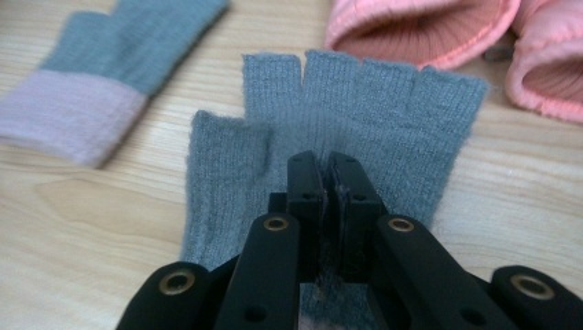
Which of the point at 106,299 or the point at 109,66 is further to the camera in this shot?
the point at 109,66

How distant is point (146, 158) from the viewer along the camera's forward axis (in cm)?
16.9

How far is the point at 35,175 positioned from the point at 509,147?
261mm

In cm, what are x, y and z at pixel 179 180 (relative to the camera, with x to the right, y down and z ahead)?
(-6.0, 0.9, 16.0)

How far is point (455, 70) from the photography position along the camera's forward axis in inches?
7.07

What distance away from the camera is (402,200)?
0.368 ft

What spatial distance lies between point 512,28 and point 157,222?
0.721 feet

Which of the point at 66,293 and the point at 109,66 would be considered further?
the point at 109,66

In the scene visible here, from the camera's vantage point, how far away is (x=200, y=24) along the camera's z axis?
202 mm

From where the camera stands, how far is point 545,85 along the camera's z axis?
0.488ft

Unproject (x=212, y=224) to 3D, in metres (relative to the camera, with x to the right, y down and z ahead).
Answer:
(-0.030, 0.023, 0.115)

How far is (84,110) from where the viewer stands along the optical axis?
0.165 metres

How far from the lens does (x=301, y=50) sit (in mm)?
197

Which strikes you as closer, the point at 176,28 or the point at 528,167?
the point at 528,167

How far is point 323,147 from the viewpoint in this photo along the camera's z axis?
0.359 feet

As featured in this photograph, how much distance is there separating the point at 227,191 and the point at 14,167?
15.3cm

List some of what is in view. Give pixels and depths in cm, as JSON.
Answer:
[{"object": "grey glove", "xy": [356, 117], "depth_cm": 11.4}]

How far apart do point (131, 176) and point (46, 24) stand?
0.568 feet
